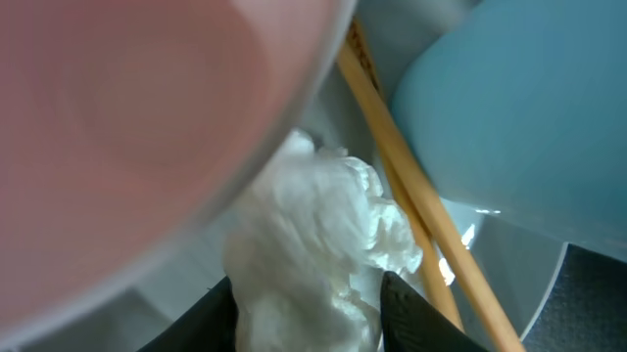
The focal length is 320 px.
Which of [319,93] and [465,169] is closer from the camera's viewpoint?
[465,169]

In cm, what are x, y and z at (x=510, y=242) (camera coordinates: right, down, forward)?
(7.9, 2.6, 12.7)

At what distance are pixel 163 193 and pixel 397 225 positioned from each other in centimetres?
7.3

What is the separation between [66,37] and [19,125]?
0.030m

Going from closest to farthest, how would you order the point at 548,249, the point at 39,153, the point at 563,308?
1. the point at 39,153
2. the point at 548,249
3. the point at 563,308

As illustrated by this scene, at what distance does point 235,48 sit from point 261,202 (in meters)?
0.053

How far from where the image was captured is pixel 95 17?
0.097m

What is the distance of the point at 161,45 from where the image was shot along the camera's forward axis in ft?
0.324

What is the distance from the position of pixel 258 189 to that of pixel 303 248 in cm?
1.9

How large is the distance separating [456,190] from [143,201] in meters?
0.094

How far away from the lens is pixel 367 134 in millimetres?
121

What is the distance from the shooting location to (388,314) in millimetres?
79

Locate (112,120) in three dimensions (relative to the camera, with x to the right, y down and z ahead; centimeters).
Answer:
(-6.3, -1.7, 9.8)

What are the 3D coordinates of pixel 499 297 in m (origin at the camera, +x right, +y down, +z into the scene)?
(0.072, 0.047, 0.122)

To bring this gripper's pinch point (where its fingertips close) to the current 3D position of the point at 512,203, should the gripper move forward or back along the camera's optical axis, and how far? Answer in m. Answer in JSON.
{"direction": "back", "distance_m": 0.023}

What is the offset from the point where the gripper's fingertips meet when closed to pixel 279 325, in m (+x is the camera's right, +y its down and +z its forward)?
(-0.007, 0.002, -0.019)

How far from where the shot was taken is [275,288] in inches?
3.08

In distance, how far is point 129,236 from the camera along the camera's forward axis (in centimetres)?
9.8

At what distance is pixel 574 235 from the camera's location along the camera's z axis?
0.217 feet

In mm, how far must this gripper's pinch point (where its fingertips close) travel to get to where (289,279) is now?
19

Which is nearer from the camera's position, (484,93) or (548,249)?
(484,93)

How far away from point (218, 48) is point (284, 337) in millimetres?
87

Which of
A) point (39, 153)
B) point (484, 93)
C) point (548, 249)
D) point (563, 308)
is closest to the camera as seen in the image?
point (484, 93)

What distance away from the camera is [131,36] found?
0.097 m

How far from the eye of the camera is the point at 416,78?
9.9 centimetres

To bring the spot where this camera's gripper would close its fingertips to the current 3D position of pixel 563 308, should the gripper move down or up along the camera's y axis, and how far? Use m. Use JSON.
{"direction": "down", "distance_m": 0.028}

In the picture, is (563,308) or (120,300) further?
(563,308)
